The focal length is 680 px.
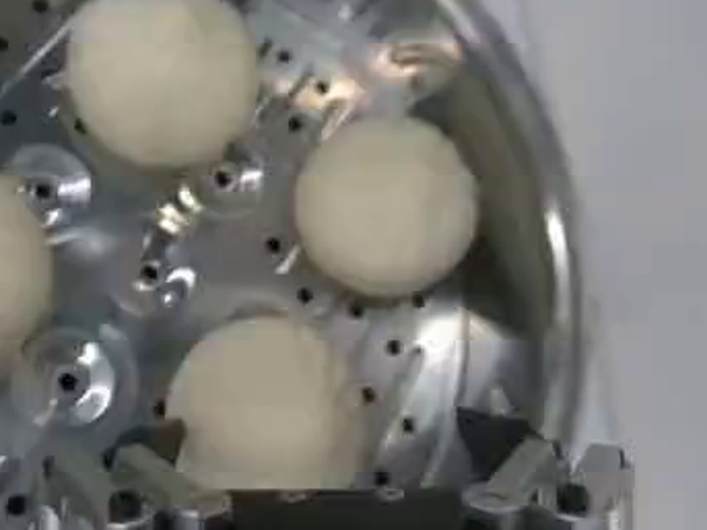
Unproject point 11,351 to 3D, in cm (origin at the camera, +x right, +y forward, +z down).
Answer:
(-11.0, 20.6, 2.8)

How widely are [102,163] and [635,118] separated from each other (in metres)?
0.399

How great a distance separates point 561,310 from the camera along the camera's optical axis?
0.248 metres

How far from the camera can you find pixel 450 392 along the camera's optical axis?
286 millimetres

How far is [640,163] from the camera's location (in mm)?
505

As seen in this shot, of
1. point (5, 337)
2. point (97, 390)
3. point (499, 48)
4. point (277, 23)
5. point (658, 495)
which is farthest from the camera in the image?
point (658, 495)

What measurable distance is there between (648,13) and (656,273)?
0.184 m

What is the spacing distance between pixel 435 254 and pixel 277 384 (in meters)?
0.083

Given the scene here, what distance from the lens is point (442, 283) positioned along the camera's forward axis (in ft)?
0.986

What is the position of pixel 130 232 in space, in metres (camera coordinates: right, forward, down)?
(-0.087, 0.256, -0.013)

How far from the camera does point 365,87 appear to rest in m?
0.302

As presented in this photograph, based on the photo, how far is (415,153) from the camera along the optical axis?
0.844ft

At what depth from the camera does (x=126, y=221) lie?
257mm

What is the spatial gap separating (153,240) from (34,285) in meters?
0.059

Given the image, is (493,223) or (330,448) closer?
(330,448)

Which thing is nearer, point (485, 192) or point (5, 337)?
point (5, 337)

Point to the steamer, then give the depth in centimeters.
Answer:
(536, 229), 26.2 centimeters

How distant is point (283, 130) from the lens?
11.51 inches
